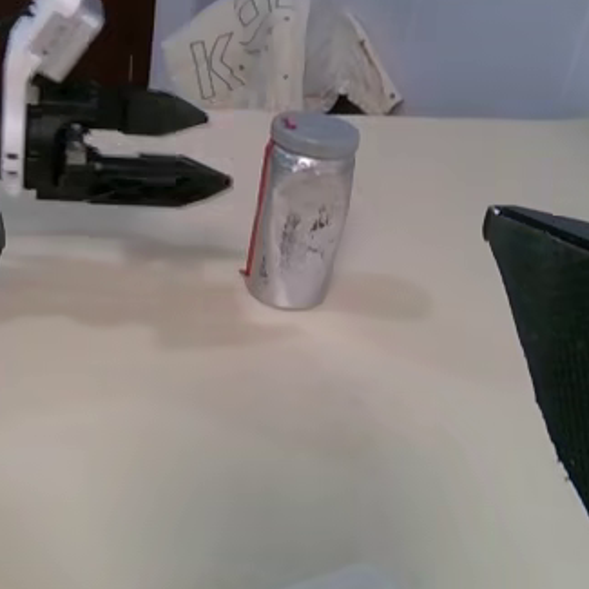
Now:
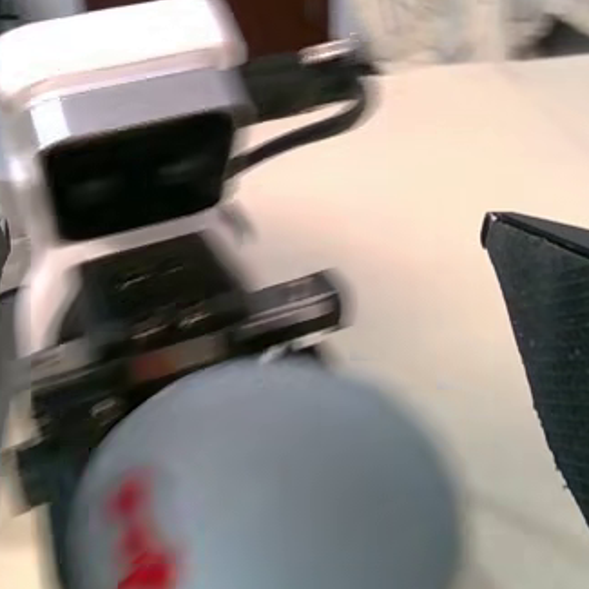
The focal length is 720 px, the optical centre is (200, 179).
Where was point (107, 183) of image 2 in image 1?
moved
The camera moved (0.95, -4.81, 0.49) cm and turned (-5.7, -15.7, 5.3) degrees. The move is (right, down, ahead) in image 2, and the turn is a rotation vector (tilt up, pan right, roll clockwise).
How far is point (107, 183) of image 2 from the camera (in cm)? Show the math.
In image 1: it moved, so can't triangulate
Estimated depth ≈ 15.2 cm
